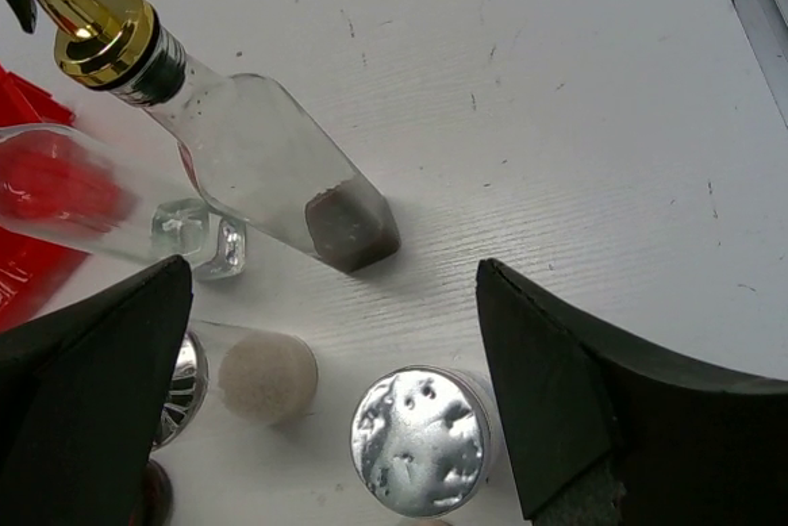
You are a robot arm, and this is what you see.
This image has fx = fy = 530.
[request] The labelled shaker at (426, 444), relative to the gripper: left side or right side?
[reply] Right.
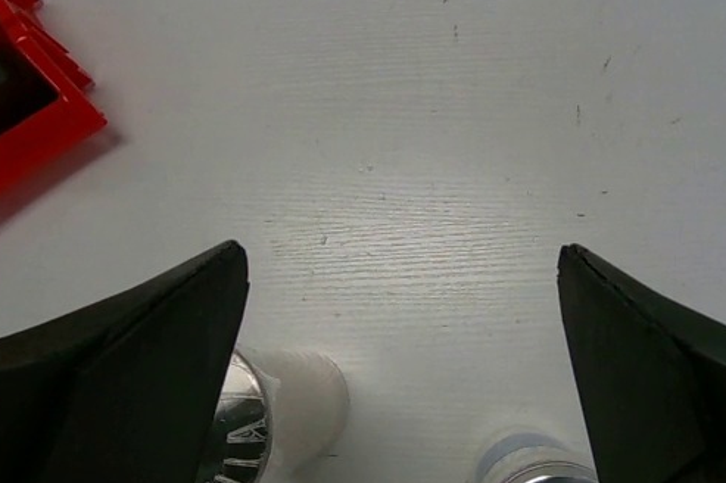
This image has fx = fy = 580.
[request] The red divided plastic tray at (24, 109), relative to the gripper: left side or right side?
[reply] Left.
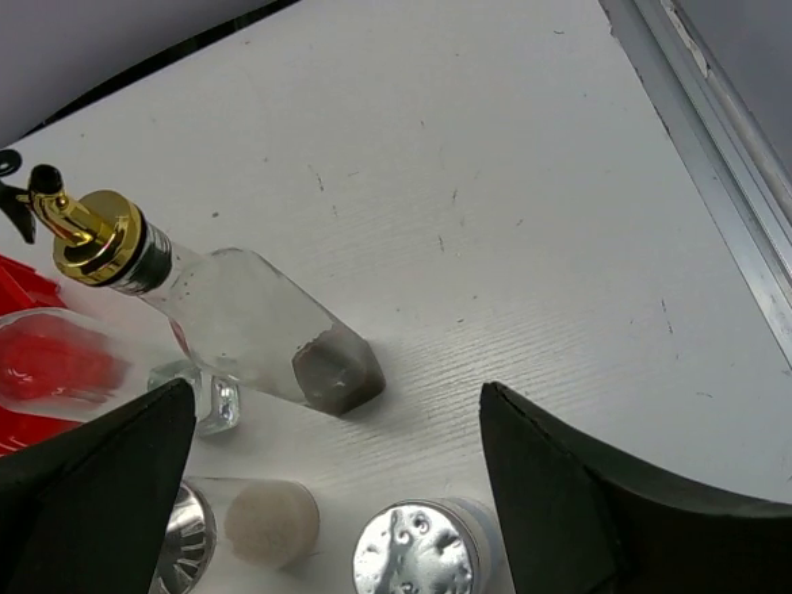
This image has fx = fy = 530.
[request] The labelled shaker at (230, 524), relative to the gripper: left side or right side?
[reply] Left.
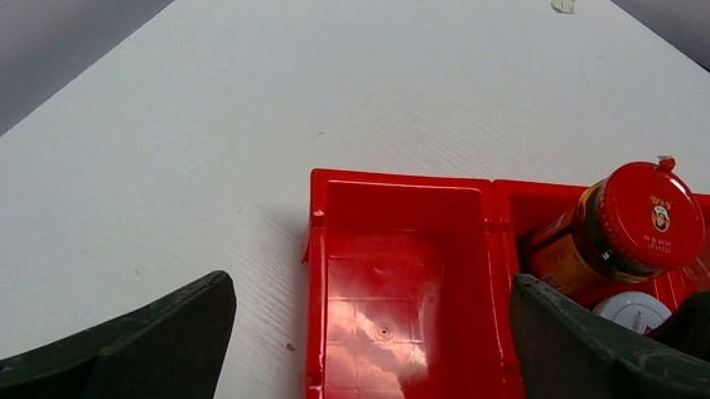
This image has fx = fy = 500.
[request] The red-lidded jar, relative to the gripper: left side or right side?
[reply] Right.
